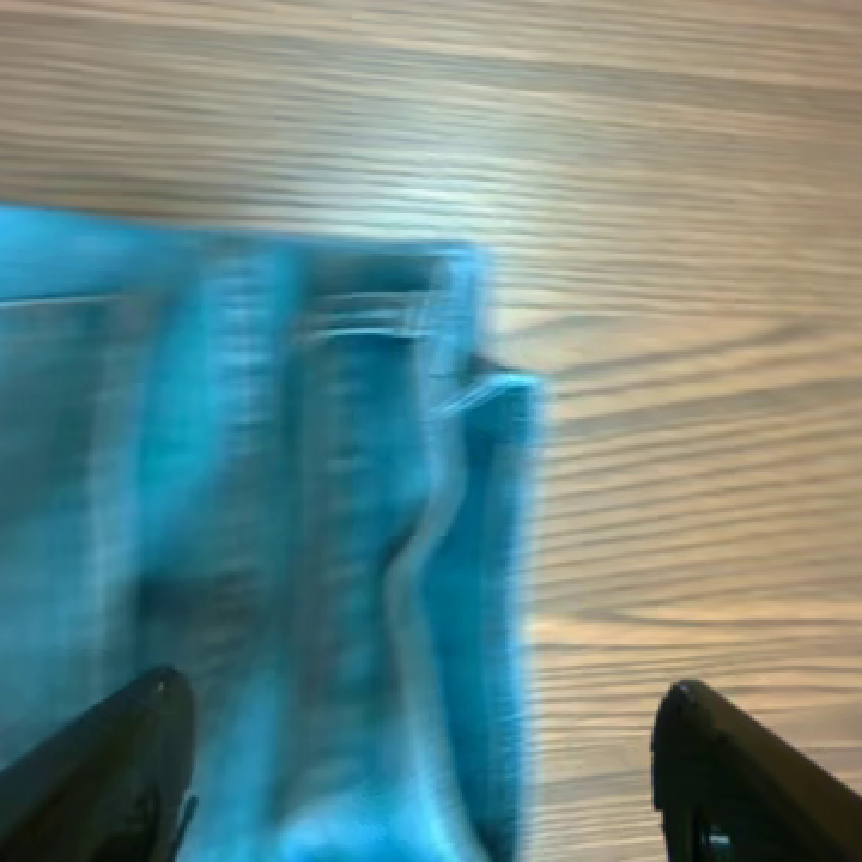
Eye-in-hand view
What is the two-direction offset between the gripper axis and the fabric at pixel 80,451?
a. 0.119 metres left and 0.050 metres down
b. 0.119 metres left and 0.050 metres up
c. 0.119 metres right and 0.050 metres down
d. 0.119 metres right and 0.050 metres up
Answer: a
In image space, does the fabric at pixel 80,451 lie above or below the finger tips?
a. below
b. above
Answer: b
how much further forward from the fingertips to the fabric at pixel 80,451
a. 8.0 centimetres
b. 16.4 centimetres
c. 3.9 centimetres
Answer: b
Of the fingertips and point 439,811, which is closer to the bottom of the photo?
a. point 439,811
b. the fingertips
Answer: a
